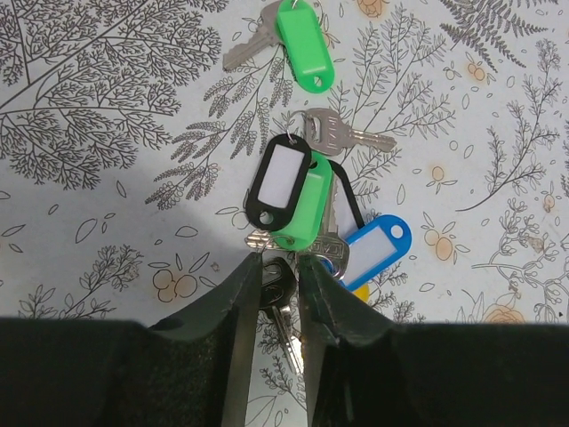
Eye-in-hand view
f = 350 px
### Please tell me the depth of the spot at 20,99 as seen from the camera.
Around 13.5 centimeters.

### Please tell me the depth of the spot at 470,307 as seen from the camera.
Around 19.1 centimeters.

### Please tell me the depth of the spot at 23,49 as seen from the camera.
Around 13.8 centimeters.

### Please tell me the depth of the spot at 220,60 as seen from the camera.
Around 16.4 centimeters.

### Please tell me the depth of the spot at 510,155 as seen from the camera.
Around 21.7 centimeters.

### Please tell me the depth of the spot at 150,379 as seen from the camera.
Around 3.6 centimeters.

